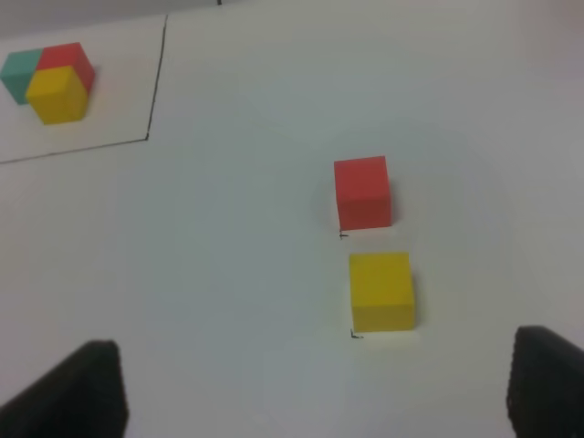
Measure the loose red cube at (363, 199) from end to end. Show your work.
Real span: about 5.4 cm
Edge pixels: (359, 159), (366, 228)
Span in pixels = sqrt((366 - 359)^2 + (228 - 159)^2) = 69 px
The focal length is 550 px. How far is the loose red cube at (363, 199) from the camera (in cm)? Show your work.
Depth = focal length * real span / span in pixels = 550 * 5.4 / 69 = 43.0 cm
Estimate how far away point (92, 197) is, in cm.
50.7
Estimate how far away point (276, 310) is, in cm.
39.8
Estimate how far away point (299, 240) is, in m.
0.436
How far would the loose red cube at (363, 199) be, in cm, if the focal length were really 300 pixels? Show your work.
Depth = focal length * real span / span in pixels = 300 * 5.4 / 69 = 23.5 cm
